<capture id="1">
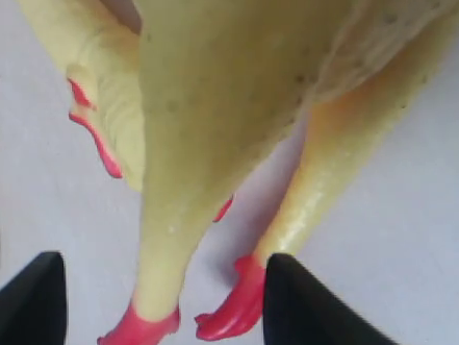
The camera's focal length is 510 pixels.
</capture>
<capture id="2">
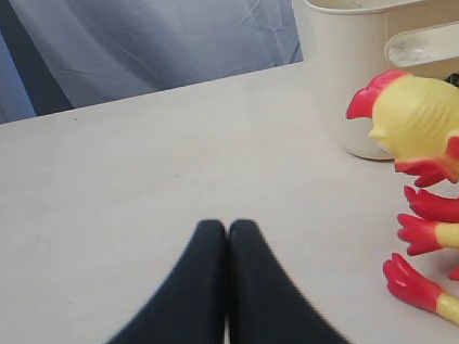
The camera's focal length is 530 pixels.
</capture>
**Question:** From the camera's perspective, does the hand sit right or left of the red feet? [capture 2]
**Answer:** left

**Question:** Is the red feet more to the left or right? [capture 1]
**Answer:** left

